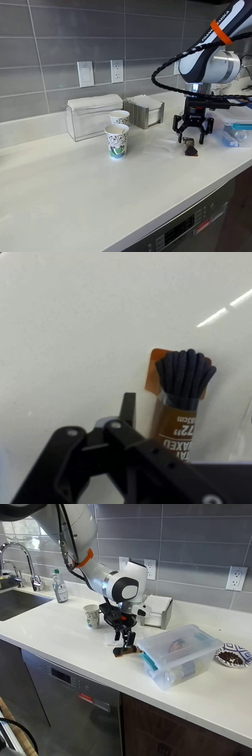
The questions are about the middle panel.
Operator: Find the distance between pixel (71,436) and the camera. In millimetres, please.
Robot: About 110 millimetres
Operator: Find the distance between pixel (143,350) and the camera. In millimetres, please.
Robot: About 196 millimetres
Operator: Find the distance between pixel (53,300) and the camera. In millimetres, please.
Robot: About 193 millimetres
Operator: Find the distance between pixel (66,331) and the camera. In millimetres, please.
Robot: About 196 millimetres
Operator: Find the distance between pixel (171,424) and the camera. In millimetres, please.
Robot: About 179 millimetres
